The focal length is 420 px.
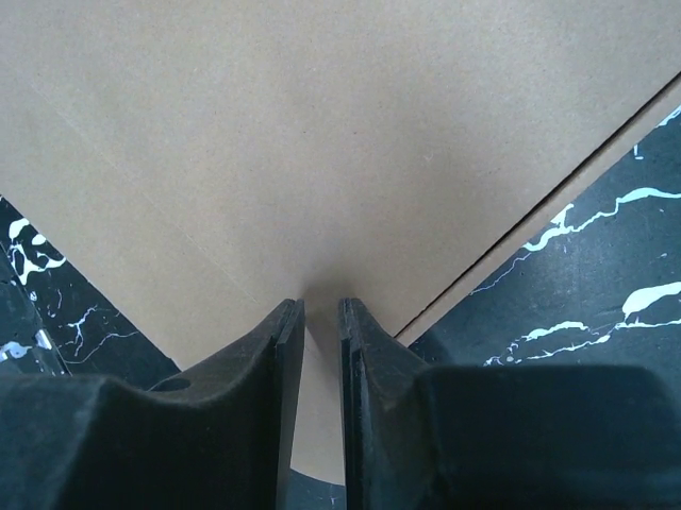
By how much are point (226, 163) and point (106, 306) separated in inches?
6.74

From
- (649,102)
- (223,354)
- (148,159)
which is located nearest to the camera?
(223,354)

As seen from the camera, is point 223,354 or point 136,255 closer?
point 223,354

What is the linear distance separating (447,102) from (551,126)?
0.103 ft

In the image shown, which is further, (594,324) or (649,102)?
(594,324)

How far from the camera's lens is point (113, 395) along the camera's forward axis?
0.034 m

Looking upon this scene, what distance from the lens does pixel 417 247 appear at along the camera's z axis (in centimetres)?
14.2

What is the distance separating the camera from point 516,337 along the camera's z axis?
0.198 m

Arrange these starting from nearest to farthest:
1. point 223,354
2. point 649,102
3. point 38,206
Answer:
point 223,354
point 649,102
point 38,206

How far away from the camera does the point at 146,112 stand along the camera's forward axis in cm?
15.6

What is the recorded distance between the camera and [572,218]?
0.593 ft

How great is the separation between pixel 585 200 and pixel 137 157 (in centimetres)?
18.6

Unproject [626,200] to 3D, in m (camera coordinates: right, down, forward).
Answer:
(0.119, -0.025, 0.174)

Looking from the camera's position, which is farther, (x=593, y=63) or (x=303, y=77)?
(x=303, y=77)

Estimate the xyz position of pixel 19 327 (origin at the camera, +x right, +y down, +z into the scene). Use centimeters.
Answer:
(-23.1, 5.0, 29.8)

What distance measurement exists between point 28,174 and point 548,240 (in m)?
0.230

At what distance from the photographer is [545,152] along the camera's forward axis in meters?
0.124

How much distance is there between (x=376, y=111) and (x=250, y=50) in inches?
1.89

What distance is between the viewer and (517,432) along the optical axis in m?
0.031

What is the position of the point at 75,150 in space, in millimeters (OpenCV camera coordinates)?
(-109, -44, 169)

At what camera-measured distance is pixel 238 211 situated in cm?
15.7

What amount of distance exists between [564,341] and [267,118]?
162 mm

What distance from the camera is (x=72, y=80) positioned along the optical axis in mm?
161
